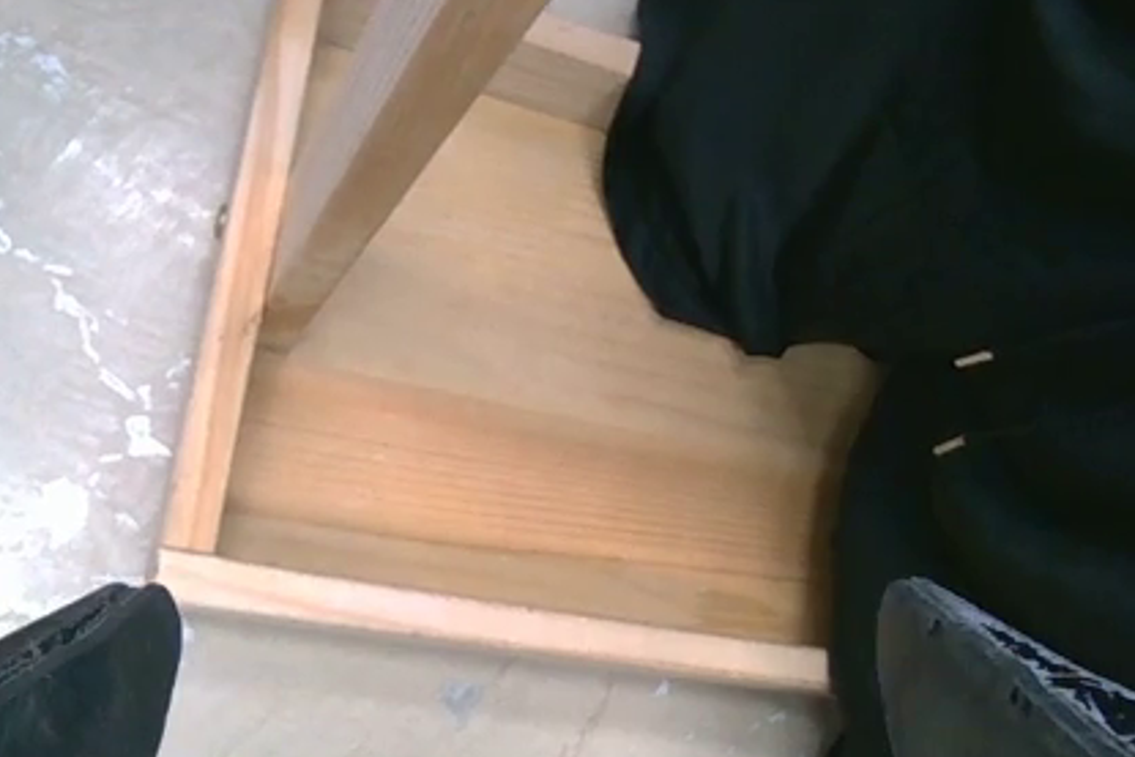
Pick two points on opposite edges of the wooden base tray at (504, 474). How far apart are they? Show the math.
Real span ≈ 23.7 cm
Opposite edges: (488, 646), (578, 29)
Apparent span = √((578 − 488)² + (646 − 29)²) = 624 px
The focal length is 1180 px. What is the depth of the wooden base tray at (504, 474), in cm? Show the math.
Distance = focal length × real span / apparent span = 1180 × 23.7 / 624 = 44.8 cm
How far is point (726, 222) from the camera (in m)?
0.484
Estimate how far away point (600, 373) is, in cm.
48.4
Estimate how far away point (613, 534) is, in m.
0.474
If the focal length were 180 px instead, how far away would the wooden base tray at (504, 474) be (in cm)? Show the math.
Distance = focal length × real span / apparent span = 180 × 23.7 / 624 = 6.8 cm
